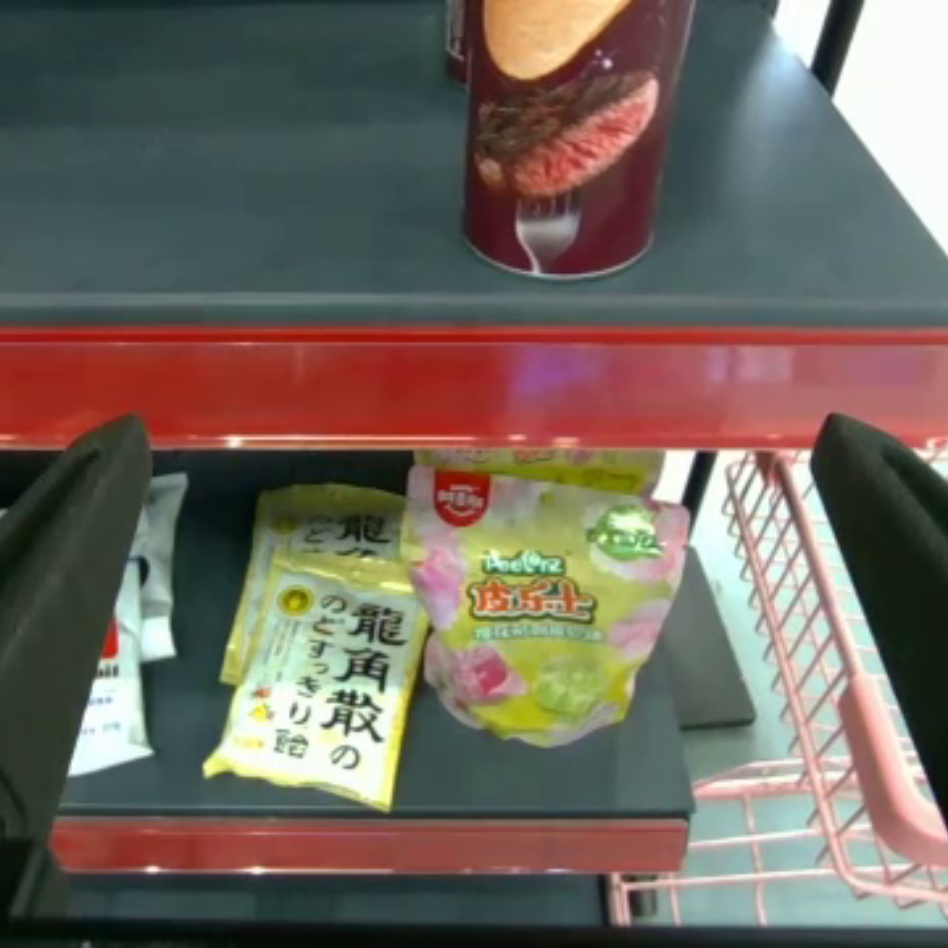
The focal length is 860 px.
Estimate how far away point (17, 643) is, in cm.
8.5
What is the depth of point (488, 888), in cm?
90.7
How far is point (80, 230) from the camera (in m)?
0.31
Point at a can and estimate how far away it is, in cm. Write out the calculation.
Position in the image: (575, 61)
Edges: (468, 137), (665, 140)
Span in pixels = sqrt((665 - 468)**2 + (140 - 137)**2) = 197 px
Physical span ~ 5.8 cm
Distance = focal length * physical span / span in pixels = 860 * 5.8 / 197 = 25.3 cm
